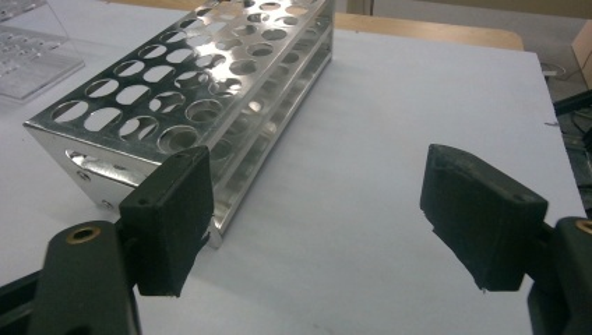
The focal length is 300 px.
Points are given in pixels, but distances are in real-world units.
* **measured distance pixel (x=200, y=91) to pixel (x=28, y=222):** 155 mm
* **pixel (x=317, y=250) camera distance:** 186 mm
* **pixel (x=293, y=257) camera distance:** 183 mm
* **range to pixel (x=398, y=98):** 286 mm
